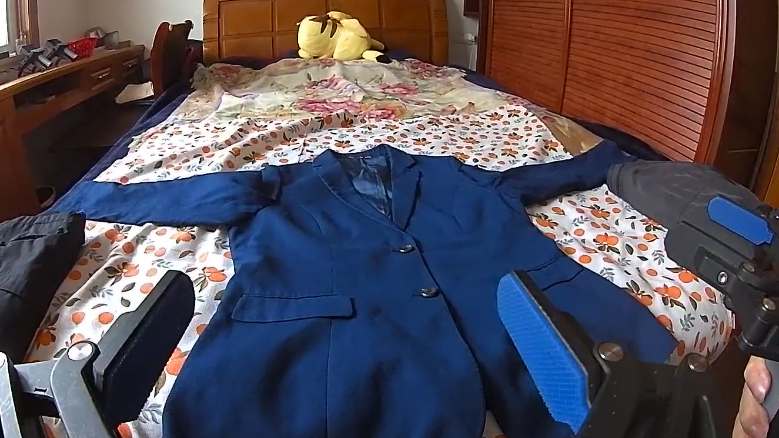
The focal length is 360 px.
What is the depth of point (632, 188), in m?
0.495
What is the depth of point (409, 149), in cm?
79.5
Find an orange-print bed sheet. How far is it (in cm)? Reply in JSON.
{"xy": [597, 228], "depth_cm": 46.9}
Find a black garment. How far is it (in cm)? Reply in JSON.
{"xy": [655, 196], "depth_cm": 44.5}
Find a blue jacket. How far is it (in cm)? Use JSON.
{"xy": [355, 353], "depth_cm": 27.6}
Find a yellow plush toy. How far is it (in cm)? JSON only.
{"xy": [335, 34], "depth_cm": 166.9}
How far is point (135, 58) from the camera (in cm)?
169.1
